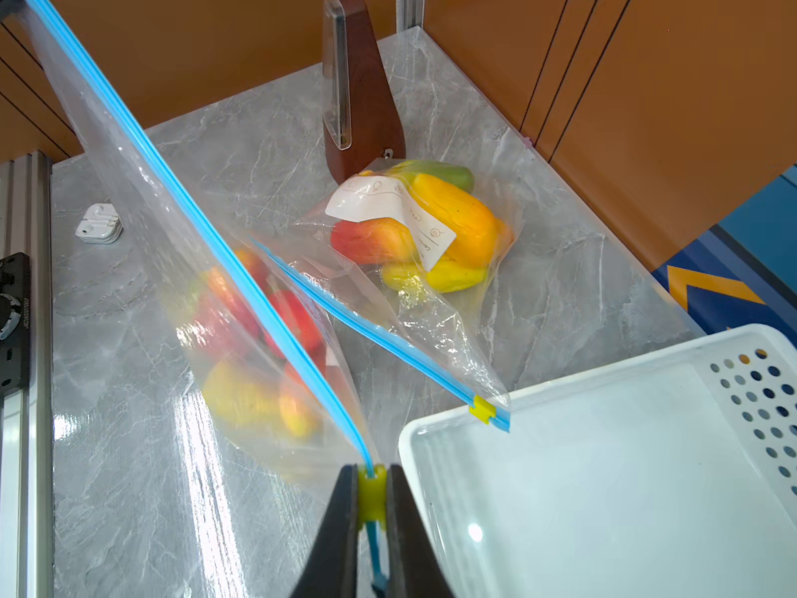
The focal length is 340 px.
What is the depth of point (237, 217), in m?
0.491
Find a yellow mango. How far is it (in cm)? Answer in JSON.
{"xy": [444, 200], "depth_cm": 35.2}
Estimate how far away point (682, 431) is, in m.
0.333
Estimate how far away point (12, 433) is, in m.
0.386
